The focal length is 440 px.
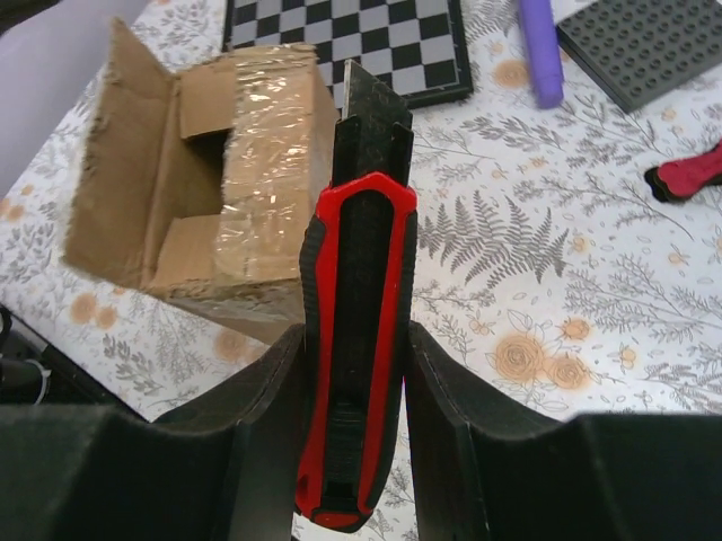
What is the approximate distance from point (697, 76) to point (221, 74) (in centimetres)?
44.6

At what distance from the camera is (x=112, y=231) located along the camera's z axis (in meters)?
0.24

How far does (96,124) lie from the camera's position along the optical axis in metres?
0.24

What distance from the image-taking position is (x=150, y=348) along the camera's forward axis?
1.628 ft

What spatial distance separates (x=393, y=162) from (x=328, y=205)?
2.1cm

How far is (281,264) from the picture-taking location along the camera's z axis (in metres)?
0.23

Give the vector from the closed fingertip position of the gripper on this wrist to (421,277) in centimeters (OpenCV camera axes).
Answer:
(6.1, -1.7, 29.2)

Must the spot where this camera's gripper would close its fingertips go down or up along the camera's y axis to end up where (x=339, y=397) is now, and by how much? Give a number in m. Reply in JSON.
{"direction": "down", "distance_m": 0.020}

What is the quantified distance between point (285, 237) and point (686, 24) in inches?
18.33

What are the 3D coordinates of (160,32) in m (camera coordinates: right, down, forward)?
(-0.311, -0.378, 0.679)

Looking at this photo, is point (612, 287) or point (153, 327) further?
point (153, 327)

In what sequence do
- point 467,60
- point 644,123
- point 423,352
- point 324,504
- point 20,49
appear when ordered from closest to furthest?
point 423,352 → point 324,504 → point 644,123 → point 467,60 → point 20,49

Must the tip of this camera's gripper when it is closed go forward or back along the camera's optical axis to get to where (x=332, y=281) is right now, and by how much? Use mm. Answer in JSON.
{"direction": "back", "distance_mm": 22}

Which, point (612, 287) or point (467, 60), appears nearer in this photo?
point (612, 287)

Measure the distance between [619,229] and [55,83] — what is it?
80.6cm

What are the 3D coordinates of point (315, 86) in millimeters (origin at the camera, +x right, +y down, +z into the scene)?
(-29, -118, 275)

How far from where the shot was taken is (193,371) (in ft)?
1.55

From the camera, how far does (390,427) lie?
5.86 inches

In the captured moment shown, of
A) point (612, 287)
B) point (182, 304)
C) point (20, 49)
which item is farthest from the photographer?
point (20, 49)

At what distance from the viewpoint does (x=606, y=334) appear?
1.249 feet

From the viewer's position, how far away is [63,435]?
33mm

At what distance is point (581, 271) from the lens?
15.87 inches

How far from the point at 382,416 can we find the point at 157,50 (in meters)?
0.72

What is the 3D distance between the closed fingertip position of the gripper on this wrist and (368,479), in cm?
5.4

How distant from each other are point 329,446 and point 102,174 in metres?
0.19

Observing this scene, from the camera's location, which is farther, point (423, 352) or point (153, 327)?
point (153, 327)

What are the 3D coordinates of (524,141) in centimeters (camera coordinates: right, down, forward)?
(16.9, -14.0, 45.9)
